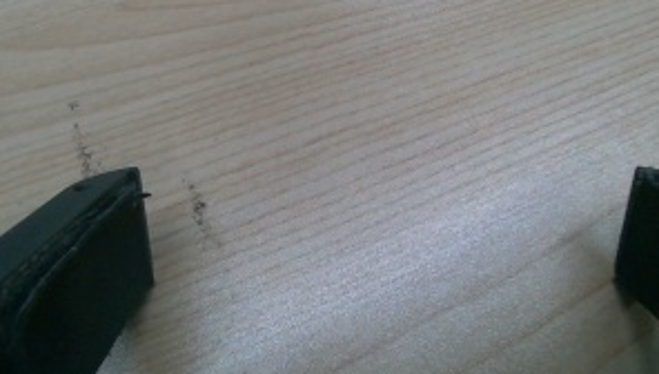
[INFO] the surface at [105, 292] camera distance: 73 mm
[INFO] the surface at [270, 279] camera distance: 97 mm
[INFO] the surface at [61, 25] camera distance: 123 mm
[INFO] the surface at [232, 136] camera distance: 109 mm
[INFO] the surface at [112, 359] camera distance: 91 mm
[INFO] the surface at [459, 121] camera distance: 110 mm
